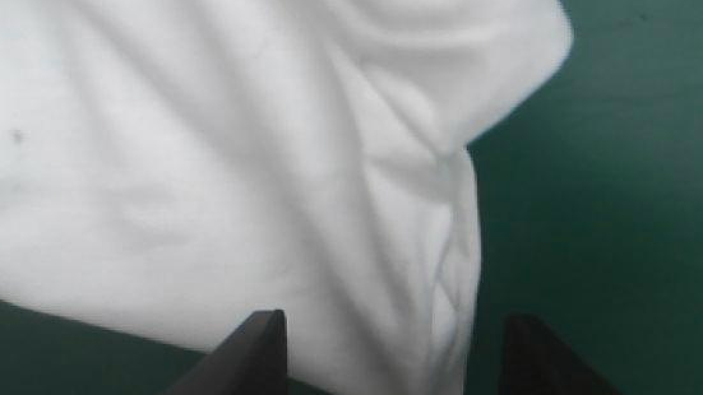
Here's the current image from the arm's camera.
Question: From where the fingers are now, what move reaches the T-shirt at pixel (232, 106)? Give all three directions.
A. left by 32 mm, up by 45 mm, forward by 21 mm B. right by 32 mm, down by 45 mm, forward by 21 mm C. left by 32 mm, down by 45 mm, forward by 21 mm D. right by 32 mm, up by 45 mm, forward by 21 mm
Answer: A.

